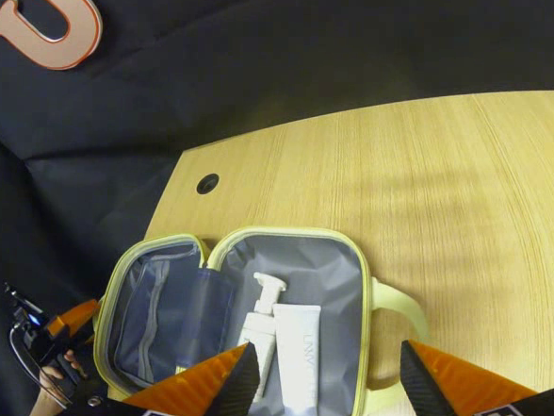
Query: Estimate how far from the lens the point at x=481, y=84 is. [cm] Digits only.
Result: 44
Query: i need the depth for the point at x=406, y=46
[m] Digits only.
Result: 0.39
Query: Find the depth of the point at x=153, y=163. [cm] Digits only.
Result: 79
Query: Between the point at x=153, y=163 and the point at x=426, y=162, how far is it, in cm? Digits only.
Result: 69
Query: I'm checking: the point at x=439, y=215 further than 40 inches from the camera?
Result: No.
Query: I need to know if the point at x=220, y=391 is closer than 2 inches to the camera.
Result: No.
